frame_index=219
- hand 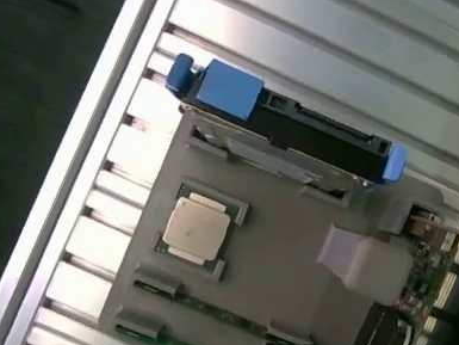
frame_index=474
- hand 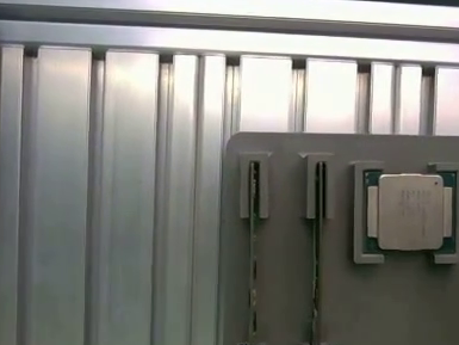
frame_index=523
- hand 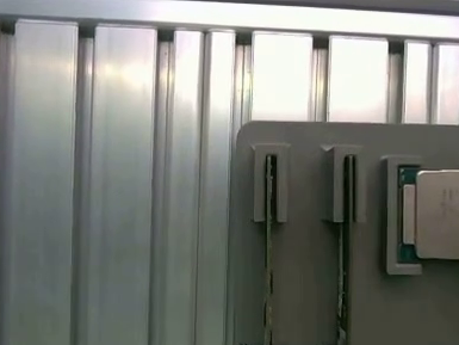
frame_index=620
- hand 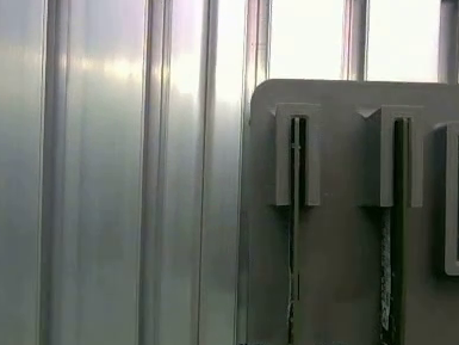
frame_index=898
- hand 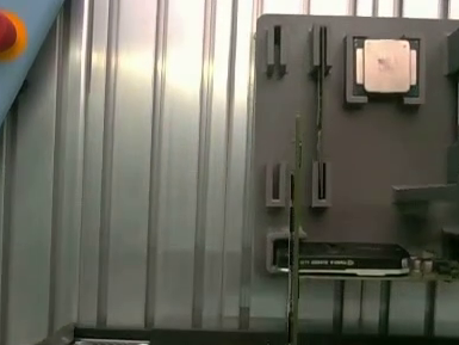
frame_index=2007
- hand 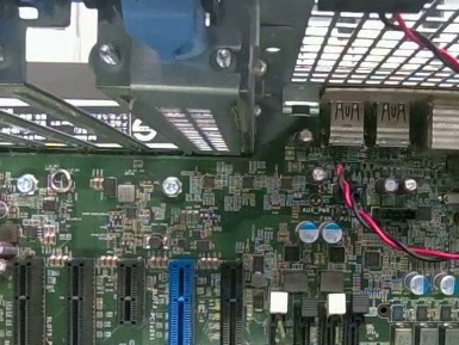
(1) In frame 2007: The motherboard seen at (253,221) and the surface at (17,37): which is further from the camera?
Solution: The motherboard seen at (253,221).
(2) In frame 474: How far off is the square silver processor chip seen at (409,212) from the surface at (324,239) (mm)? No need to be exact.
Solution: 51 mm.
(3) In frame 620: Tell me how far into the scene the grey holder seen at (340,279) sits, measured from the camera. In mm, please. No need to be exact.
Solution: 179 mm.
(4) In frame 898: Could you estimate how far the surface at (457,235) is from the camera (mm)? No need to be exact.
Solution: 353 mm.
